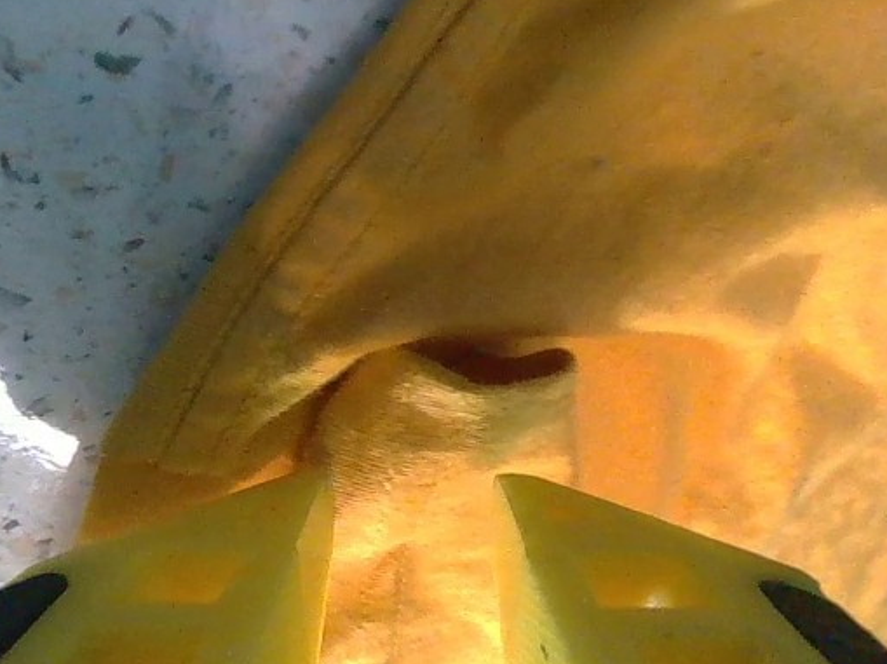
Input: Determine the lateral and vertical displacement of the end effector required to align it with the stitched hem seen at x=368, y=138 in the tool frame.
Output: Left by 0.2 inches and up by 1.9 inches.
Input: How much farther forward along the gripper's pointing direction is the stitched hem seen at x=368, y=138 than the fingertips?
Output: 0.5 inches.
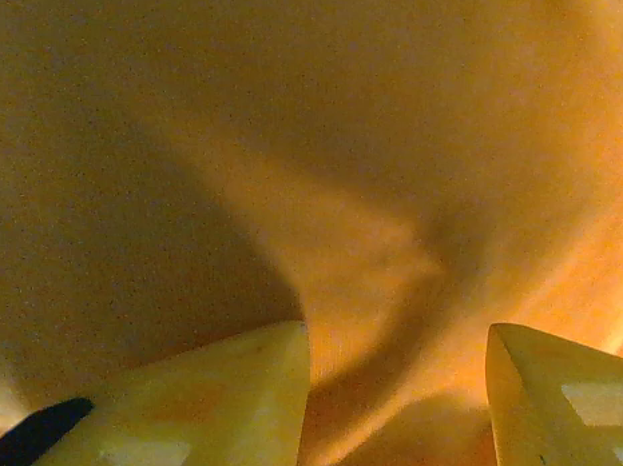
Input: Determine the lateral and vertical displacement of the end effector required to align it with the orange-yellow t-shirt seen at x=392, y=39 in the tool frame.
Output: Left by 0.0 inches and up by 2.1 inches.
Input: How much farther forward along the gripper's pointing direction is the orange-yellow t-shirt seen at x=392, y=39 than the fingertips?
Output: 0.4 inches.
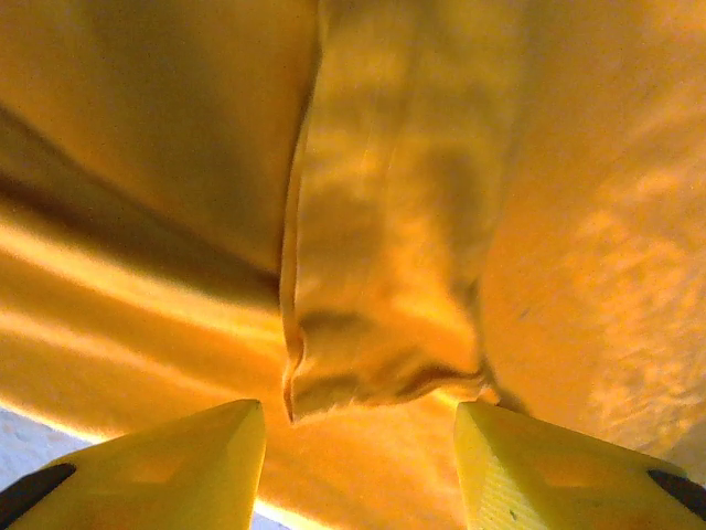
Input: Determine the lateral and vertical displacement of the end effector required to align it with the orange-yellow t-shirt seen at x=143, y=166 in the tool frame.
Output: Left by 1.8 inches and up by 2.0 inches.
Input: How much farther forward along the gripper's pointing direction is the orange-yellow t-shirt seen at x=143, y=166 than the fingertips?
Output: 0.8 inches.
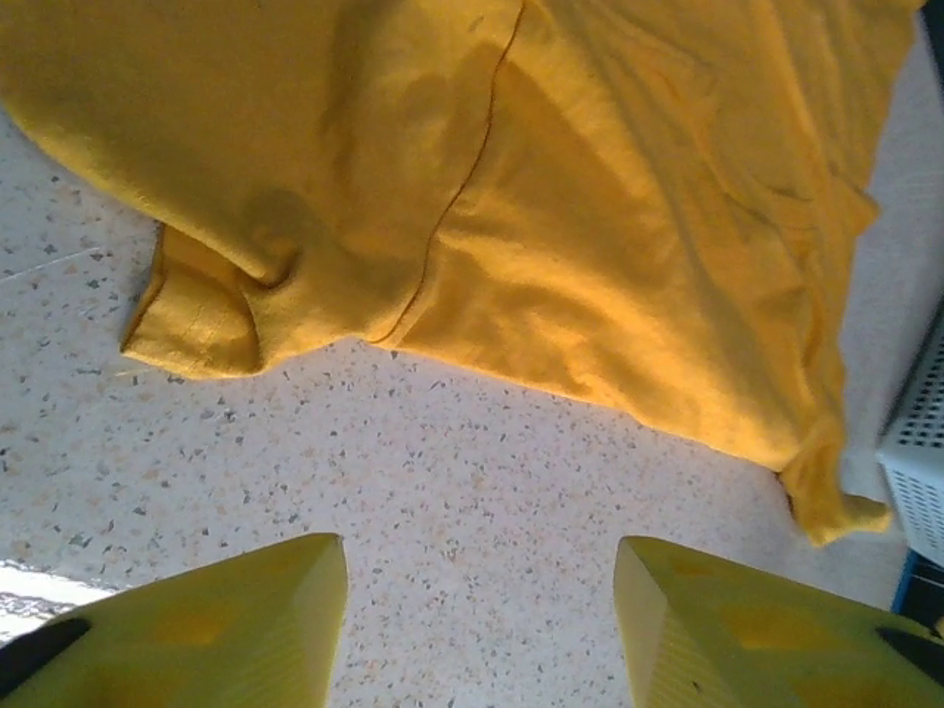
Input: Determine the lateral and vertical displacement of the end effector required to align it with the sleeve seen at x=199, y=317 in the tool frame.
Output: Left by 3.5 inches and up by 0.0 inches.
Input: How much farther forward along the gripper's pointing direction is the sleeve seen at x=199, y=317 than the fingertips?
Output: 3.8 inches.
